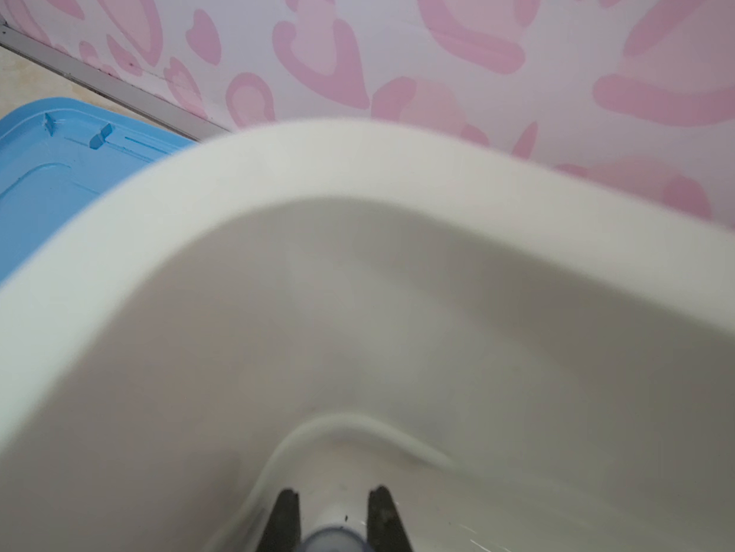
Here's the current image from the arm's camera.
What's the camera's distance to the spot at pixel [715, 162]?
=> roughly 18.4 cm
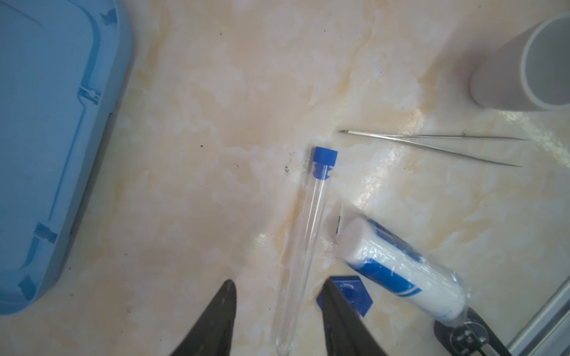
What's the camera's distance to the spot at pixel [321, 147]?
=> roughly 14.7 cm
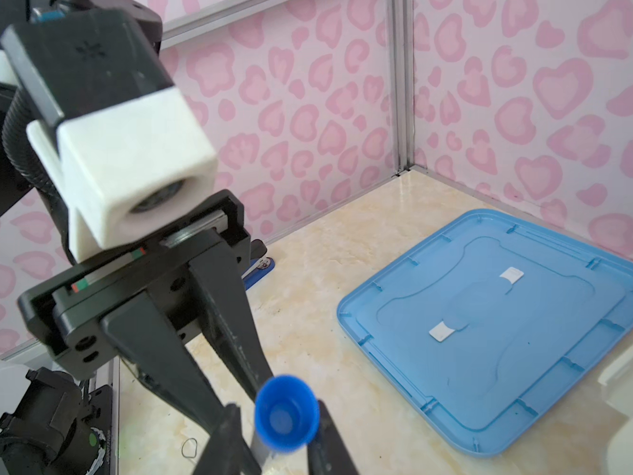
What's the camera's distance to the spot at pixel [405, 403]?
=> roughly 39.6 cm
